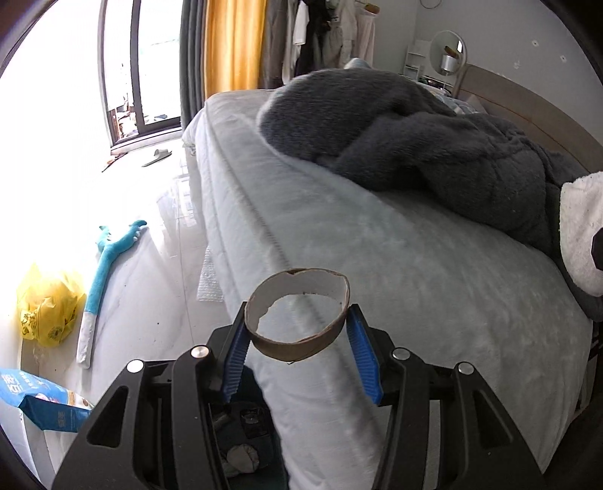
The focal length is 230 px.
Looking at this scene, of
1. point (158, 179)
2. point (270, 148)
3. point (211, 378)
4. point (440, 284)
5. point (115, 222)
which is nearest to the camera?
point (211, 378)

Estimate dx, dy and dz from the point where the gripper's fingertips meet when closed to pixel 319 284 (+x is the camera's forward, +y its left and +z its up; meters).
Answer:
(-0.005, -0.011, 0.016)

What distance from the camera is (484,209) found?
0.786 feet

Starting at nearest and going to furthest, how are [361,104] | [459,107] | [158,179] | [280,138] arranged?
1. [361,104]
2. [280,138]
3. [459,107]
4. [158,179]

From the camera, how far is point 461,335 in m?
0.132

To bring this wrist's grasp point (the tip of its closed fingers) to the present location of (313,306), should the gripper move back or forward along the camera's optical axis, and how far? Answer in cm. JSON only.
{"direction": "forward", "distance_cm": 3.0}

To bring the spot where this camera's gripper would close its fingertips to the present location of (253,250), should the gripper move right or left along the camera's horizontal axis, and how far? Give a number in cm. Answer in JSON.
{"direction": "left", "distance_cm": 4.4}

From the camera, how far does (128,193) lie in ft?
3.315

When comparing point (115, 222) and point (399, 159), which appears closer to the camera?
point (399, 159)

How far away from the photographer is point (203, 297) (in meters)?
0.644

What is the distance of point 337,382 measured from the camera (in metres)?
0.124

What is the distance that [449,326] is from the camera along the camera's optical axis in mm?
138

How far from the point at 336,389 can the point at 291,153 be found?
0.943 ft

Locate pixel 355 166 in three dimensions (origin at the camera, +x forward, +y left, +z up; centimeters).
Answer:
(24.9, -6.4, 9.6)

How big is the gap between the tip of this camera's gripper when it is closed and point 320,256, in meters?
0.067

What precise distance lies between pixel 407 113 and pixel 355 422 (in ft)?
1.055

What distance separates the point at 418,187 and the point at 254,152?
25.1cm

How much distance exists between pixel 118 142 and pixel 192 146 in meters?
1.239

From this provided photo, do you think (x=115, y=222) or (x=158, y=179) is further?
(x=158, y=179)

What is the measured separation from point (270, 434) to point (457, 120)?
67.7cm

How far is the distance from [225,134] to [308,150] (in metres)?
0.250

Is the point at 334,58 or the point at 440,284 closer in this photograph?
the point at 440,284

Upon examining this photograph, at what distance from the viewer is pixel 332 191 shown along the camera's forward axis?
0.263m

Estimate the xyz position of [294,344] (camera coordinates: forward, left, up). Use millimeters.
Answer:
(92, 2, -39)

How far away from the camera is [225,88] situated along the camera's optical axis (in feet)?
4.501

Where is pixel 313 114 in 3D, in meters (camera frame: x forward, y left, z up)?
(0.235, -0.016, 0.156)

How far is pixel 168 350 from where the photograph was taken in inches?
20.20
